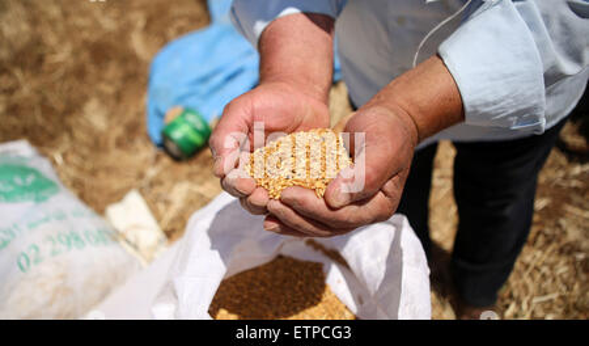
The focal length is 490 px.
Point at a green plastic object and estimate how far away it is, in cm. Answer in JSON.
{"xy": [186, 134], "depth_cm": 92.3}
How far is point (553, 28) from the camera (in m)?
0.403
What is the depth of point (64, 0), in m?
1.228
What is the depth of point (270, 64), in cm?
51.5
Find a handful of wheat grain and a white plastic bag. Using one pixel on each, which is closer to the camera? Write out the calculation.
Handful of wheat grain: at (299, 161), depth ≈ 48.1 cm
White plastic bag: at (251, 245), depth ≈ 59.4 cm
Depths: 48.1 < 59.4
Answer: handful of wheat grain
